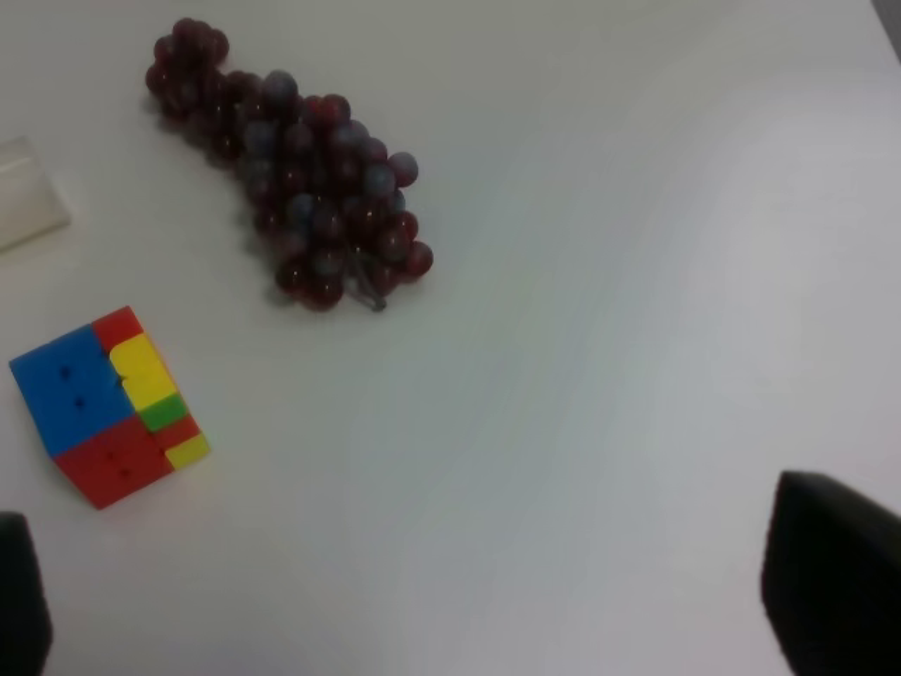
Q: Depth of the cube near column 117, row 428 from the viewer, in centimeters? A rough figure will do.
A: 35
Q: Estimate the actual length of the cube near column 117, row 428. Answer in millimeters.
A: 76
